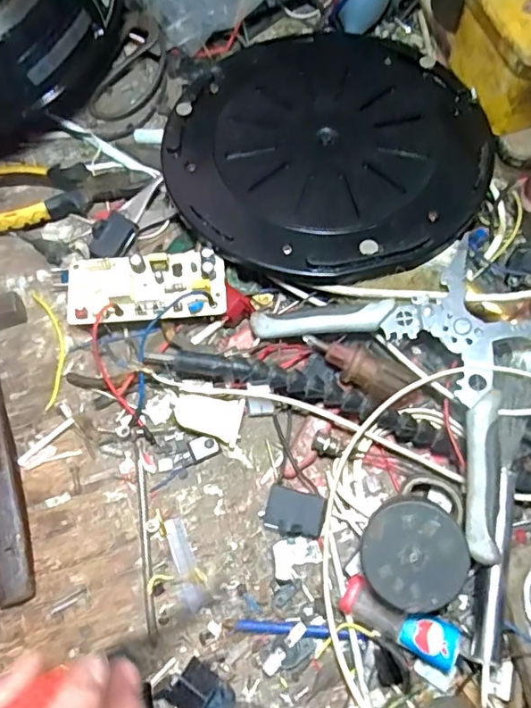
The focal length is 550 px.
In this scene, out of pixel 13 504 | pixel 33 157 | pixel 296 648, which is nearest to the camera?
pixel 296 648

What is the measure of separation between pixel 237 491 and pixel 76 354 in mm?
161

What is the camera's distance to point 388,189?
401 millimetres

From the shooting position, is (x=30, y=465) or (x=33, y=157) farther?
(x=33, y=157)

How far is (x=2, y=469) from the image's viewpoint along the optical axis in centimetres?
37.1

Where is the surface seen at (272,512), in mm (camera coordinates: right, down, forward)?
(5, 103, 356)

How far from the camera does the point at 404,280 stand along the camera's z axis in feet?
1.26

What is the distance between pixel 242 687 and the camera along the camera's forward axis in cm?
33.7

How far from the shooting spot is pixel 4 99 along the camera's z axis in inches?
15.87

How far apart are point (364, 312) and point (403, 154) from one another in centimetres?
13.5

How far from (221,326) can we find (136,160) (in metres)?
0.18

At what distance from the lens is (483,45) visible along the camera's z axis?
41.4 cm

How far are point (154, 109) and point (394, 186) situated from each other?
234mm

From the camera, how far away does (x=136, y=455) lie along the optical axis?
385mm

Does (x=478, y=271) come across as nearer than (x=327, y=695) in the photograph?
No

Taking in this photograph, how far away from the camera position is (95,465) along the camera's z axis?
38.6cm

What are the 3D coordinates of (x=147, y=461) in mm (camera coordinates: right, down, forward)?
(-82, 74, 381)

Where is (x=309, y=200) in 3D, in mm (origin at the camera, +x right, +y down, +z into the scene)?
(32, -113, 400)

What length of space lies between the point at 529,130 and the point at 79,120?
385 mm

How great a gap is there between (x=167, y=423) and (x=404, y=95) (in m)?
0.32

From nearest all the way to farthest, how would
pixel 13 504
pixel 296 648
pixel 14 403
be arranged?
pixel 296 648 → pixel 13 504 → pixel 14 403

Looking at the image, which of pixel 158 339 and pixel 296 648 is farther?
pixel 158 339

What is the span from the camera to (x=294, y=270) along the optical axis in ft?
1.24
